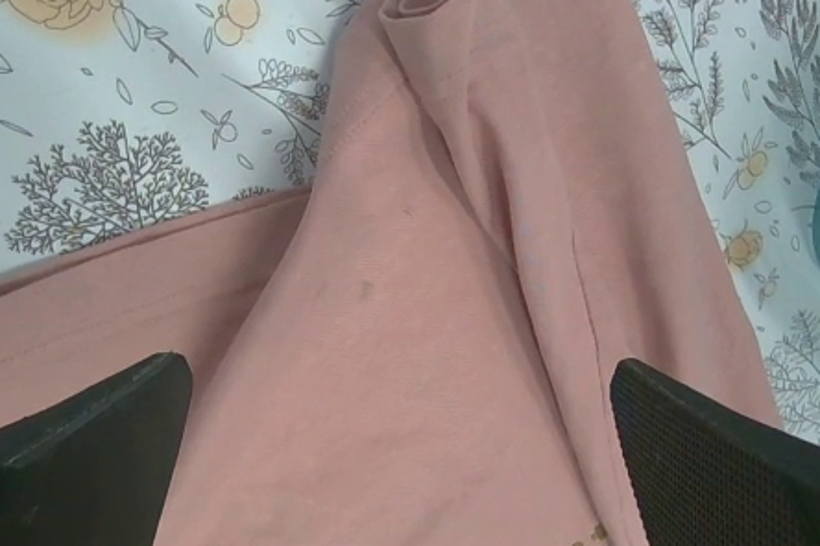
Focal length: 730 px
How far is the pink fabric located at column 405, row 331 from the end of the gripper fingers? 12.5 centimetres, roughly.
